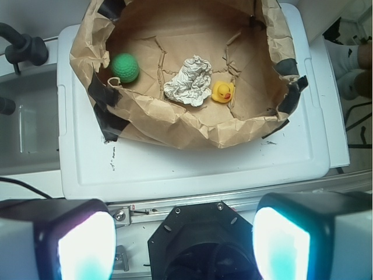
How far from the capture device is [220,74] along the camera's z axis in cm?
29.5

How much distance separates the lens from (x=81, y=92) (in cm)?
31.1

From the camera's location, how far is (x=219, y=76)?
29.5cm
